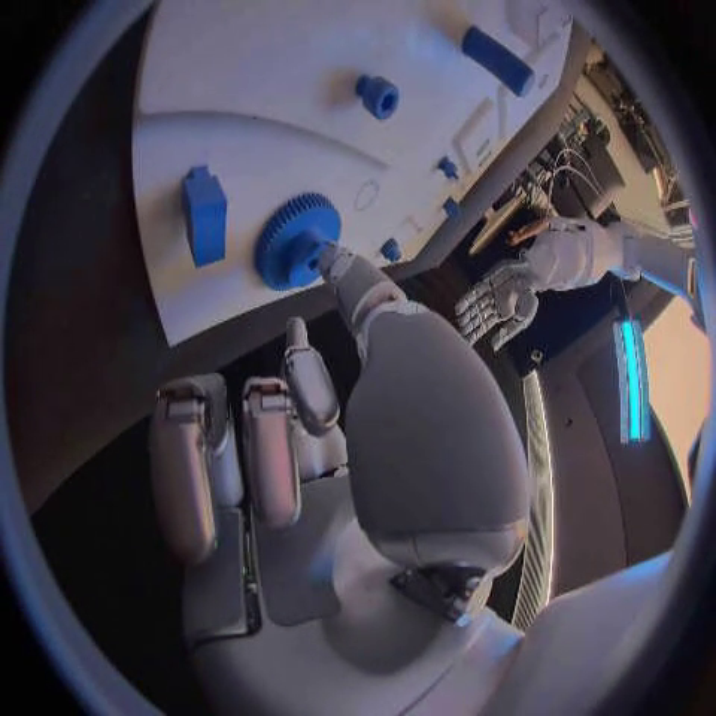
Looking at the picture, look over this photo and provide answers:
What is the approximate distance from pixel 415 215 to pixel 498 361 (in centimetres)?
220.8

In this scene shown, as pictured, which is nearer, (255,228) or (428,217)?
(255,228)

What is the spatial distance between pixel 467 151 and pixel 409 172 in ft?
0.28

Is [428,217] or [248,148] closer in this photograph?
[248,148]

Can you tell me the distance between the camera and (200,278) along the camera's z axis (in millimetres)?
96

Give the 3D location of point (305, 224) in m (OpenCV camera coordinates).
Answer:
(-0.027, -0.063, 0.108)

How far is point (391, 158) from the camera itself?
12.3cm

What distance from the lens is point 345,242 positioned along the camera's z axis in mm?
180

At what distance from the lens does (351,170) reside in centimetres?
11.2

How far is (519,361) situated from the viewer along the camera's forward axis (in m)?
2.50

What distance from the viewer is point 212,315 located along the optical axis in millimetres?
125

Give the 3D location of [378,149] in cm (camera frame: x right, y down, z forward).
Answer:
(1.8, -11.3, 10.8)

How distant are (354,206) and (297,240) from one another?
2.53 inches

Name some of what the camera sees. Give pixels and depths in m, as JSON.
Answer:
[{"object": "blue gear", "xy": [296, 240], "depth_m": 0.112}]

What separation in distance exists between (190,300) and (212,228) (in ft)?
0.23

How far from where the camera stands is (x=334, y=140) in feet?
0.28

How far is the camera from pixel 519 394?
1979 millimetres

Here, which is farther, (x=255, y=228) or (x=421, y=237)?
(x=421, y=237)
